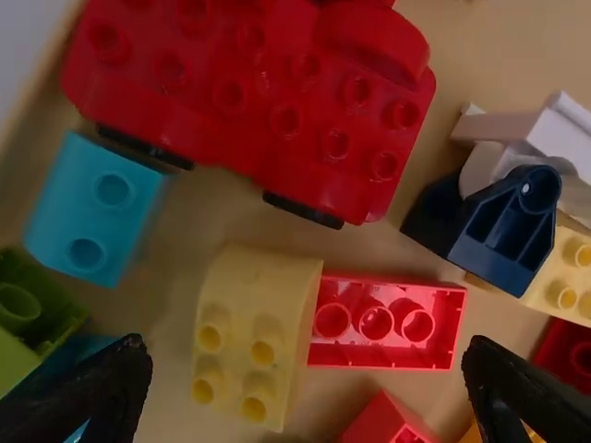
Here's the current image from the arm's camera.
quick check: the yellow block near (248, 337) left or right of the tool tip Answer: left
the depth at the yellow block near (248, 337)? Answer: 102 millimeters
